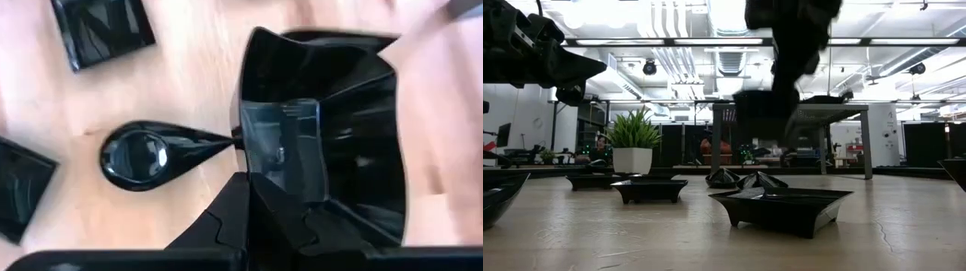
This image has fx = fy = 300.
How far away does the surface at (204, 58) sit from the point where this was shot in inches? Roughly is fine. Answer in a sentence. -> The depth is 9 inches.
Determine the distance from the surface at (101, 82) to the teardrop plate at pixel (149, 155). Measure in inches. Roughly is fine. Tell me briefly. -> 3 inches or so.
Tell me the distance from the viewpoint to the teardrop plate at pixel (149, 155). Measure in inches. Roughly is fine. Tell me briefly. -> Approximately 8 inches.
